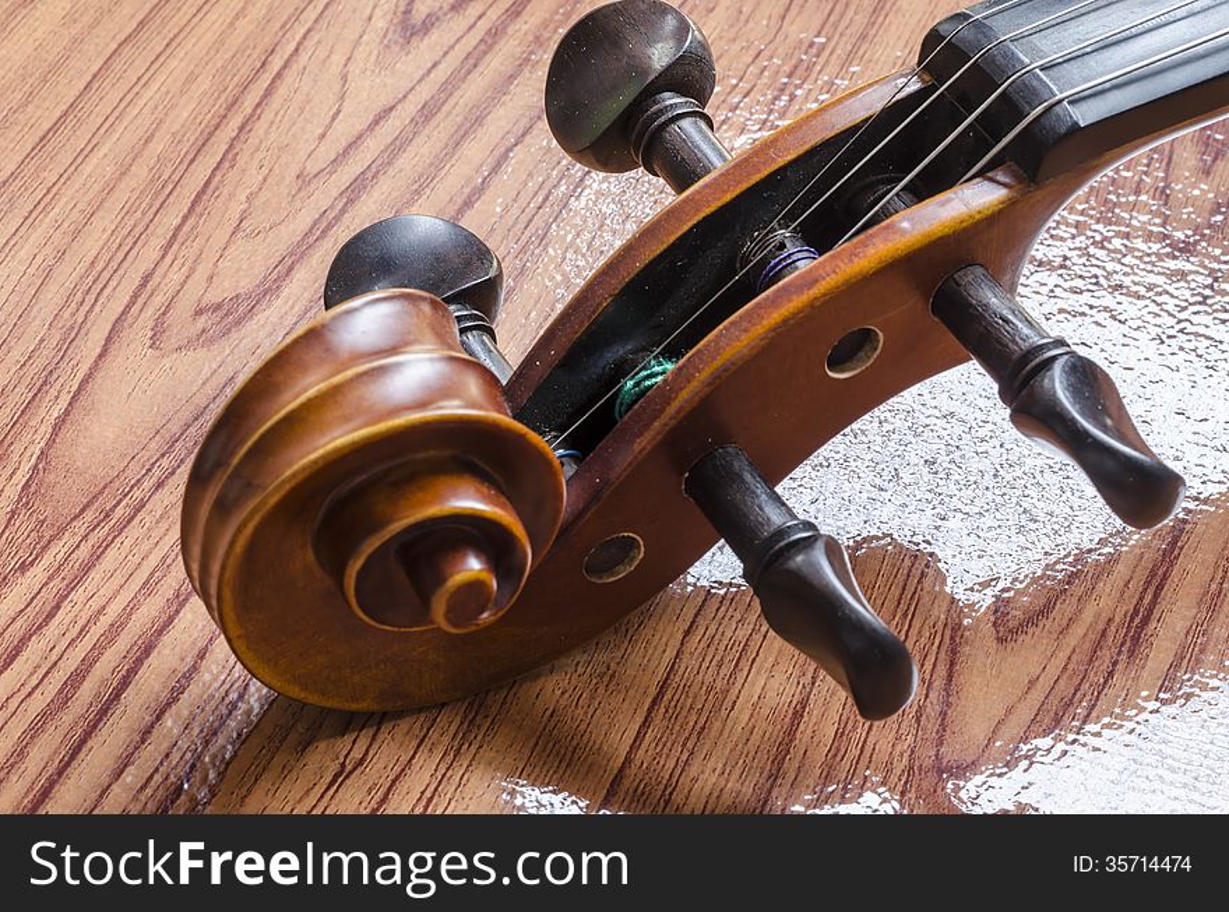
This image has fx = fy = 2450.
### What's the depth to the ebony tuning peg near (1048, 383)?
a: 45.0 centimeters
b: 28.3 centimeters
b

